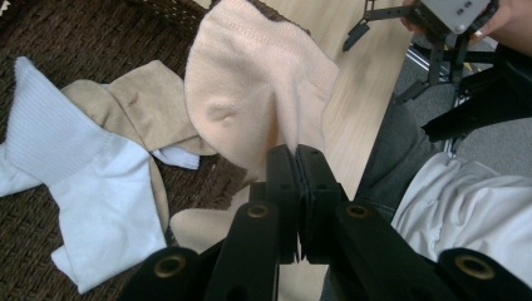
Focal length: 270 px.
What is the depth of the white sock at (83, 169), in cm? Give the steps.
Physical span ≈ 18.5 cm
Edges: (37, 70), (129, 267)
Apparent span = sqrt((129 - 37)^2 + (267 - 70)^2) = 217 px
Depth = focal length * physical span / apparent span = 270 * 18.5 / 217 = 23.0 cm
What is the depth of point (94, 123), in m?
0.241
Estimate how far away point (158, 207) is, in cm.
27.0
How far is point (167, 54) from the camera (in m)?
0.300
